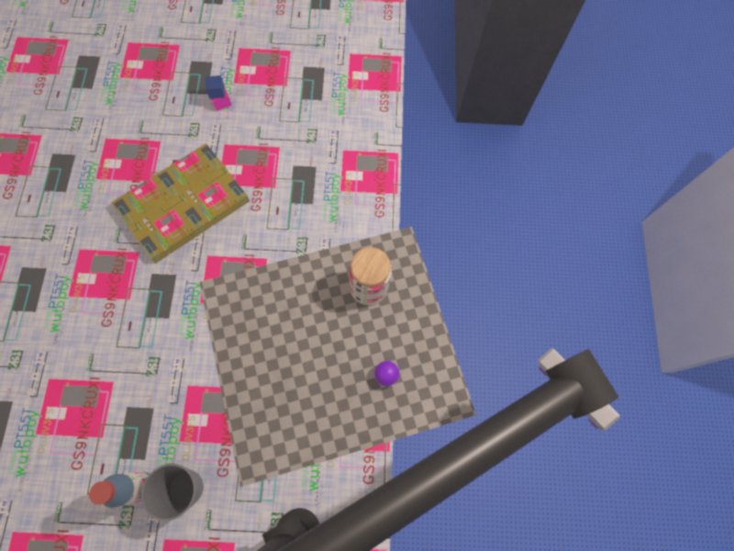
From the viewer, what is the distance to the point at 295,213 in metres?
1.020

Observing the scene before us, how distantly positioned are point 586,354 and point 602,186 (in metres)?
1.760

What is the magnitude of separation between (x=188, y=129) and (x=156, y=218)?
21.4 centimetres

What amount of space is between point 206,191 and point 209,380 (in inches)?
13.93

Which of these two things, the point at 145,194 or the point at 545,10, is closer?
the point at 145,194

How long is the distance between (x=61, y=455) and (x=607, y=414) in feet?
2.765

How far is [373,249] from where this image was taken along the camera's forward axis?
0.870 meters

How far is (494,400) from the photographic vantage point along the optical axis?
1.838 m

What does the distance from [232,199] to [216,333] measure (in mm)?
254

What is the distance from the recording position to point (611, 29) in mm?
2365

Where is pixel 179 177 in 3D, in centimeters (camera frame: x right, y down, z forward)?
(-35.9, -18.7, 101.2)

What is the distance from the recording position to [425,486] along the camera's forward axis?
0.474 m

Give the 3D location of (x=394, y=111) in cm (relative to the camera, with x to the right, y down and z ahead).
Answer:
(5.6, -34.0, 109.7)

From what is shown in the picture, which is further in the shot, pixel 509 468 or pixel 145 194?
pixel 509 468

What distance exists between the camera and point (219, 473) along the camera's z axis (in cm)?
86.9

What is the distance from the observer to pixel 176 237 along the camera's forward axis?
973mm

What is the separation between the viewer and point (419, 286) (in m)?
0.976

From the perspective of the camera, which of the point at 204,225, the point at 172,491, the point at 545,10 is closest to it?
the point at 172,491

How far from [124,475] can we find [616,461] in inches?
62.90

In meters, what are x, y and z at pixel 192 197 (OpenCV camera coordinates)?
(-0.330, -0.146, 0.999)

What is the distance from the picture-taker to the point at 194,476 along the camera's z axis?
0.799m

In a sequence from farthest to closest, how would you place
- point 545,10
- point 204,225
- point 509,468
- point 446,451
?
point 509,468
point 545,10
point 204,225
point 446,451
